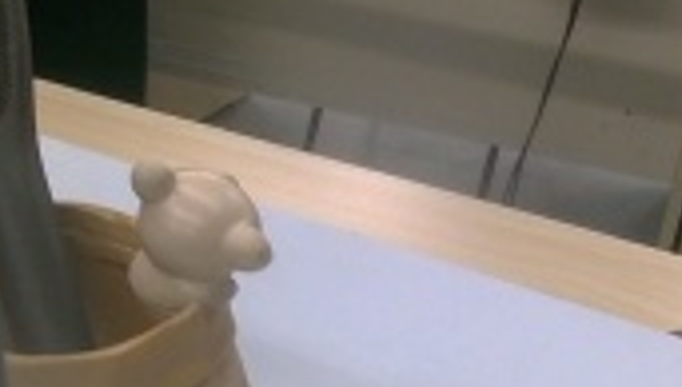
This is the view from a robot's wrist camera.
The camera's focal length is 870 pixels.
Subtracting the depth of point x=229, y=281 from that of point x=285, y=49 gives 60.4 in.
The depth at point x=241, y=29 is 69.3 in.
The camera sees point x=592, y=353 at a depth of 12.1 in.
distance from point x=325, y=245 to point x=229, y=281 is roughly 7.0 in
